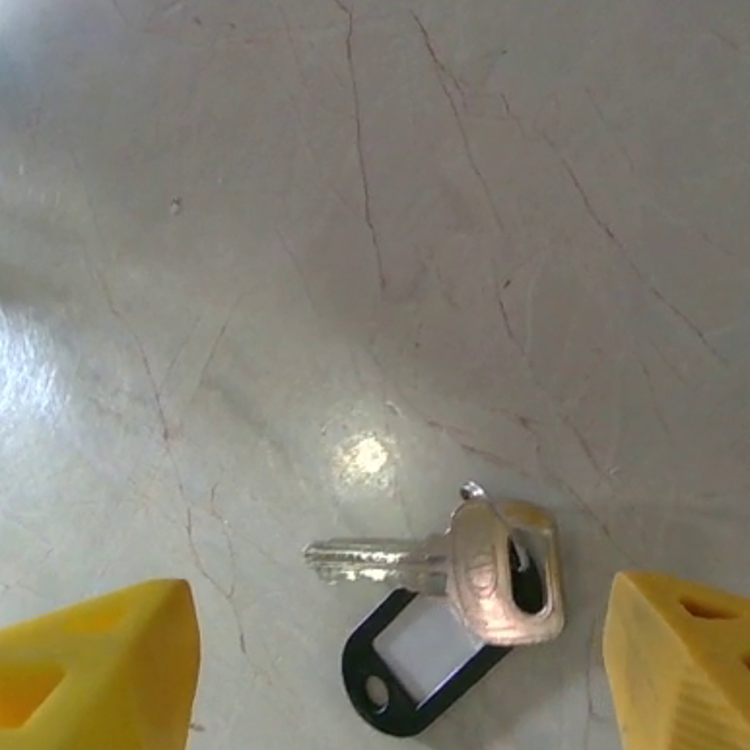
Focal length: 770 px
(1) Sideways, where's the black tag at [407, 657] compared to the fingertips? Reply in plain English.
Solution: The horizontal offset in the image from the tool tip to the black tag at [407, 657] is 0.2 centimeters right.
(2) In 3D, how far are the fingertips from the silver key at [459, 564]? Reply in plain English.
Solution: Measured from the fingertips, the silver key at [459, 564] is 4.5 centimeters away.
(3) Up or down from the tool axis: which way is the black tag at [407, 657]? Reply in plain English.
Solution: For pointing at the black tag at [407, 657], the required vertical shift in the gripper's own frame is down.
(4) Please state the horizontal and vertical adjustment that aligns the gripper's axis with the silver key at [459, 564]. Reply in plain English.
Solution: In the gripper frame, pointing the fingers straight at the silver key at [459, 564] calls for a shift of 1.1 centimeters right and 2.5 centimeters down.
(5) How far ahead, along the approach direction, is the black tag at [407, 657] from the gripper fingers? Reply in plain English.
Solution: The remaining forward travel before the fingers are even with the black tag at [407, 657] is 3.4 centimeters.
